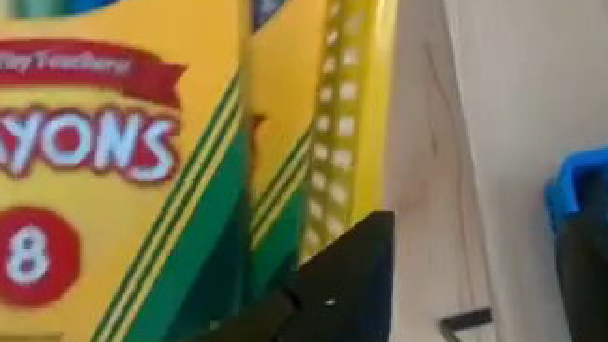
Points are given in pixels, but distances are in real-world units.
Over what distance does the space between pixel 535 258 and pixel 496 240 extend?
22 mm

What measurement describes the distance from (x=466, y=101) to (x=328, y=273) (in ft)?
0.738

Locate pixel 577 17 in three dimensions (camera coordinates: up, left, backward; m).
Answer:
(0.078, -0.138, -0.286)

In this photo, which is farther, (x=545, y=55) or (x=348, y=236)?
(x=545, y=55)

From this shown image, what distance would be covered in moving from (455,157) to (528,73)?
0.498 feet

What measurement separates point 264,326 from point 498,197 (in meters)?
0.239

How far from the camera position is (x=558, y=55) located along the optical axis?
0.285 m

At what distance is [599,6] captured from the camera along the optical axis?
28.6cm

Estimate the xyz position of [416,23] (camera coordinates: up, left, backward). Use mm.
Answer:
(108, -82, -435)

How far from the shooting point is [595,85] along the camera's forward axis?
0.285 m

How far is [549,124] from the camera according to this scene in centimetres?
28.5

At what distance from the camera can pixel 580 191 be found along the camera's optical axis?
25.7 cm

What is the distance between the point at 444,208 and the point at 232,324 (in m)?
0.379

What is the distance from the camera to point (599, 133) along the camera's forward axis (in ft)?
0.933

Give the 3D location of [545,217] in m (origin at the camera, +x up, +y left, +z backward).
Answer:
(-0.023, -0.118, -0.284)

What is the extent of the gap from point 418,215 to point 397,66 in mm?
109

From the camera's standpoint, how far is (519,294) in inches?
11.17

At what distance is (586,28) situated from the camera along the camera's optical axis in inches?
11.24

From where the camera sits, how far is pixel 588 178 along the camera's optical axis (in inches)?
10.07
